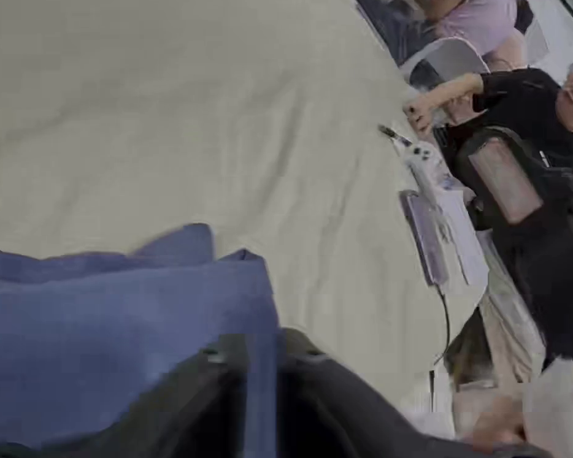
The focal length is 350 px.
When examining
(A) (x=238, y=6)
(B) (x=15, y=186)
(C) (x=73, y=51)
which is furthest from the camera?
(A) (x=238, y=6)

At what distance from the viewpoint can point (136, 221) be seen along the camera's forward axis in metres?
0.225

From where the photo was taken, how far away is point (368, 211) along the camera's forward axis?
454 millimetres

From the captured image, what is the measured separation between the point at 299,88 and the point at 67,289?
0.390 meters

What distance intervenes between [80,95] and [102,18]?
0.107 meters

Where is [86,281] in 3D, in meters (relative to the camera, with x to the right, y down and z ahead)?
(-0.113, 0.033, 0.179)

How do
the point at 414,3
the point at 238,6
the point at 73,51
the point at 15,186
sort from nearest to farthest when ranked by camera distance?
the point at 15,186 → the point at 73,51 → the point at 238,6 → the point at 414,3

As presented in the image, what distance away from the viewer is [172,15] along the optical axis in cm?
32.7

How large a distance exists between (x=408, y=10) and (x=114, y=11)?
1451 millimetres

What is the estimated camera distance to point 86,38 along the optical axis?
0.237m

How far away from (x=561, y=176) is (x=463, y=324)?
1.693ft

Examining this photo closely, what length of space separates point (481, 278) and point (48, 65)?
842 millimetres

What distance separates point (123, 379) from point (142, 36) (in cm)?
30.0

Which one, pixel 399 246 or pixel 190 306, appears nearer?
pixel 190 306

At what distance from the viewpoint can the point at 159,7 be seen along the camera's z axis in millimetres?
317

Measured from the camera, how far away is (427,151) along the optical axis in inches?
25.16

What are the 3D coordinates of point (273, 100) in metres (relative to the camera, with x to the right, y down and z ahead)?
(-0.015, -0.152, 0.395)

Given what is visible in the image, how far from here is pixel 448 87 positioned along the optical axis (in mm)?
856

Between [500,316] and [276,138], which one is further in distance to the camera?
[500,316]

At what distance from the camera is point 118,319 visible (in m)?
0.176

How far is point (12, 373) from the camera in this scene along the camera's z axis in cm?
12.1

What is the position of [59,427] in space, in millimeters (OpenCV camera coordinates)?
(-104, 100, 128)

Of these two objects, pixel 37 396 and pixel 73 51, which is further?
pixel 73 51
